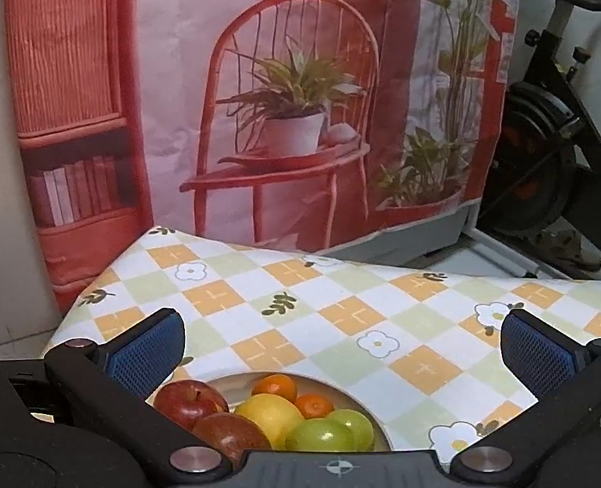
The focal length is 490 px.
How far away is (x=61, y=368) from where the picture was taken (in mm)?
87

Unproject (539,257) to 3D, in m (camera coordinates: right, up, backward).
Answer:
(0.771, -0.055, -1.469)

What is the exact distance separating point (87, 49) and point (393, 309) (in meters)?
0.584

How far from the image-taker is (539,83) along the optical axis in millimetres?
1292

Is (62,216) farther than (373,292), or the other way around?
(62,216)

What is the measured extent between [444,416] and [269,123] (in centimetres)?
67.2

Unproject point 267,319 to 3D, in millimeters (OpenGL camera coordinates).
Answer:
(-36, -81, -530)

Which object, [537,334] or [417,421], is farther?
[417,421]

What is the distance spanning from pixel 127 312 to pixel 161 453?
493 mm

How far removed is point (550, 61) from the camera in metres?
1.227

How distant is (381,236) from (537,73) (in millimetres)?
688

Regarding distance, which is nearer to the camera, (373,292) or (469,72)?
(373,292)

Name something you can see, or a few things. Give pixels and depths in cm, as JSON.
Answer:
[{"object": "checked floral tablecloth", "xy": [383, 312], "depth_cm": 54.7}, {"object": "printed pink backdrop", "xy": [251, 15], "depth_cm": 80.0}, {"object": "yellow lemon", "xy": [268, 416], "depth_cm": 34.5}]

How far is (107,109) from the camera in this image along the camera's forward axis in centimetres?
73.7

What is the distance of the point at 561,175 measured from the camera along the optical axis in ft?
4.275

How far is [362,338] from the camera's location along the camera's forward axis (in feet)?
1.669

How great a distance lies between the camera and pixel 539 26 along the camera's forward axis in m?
1.242

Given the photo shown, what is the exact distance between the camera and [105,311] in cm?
52.1
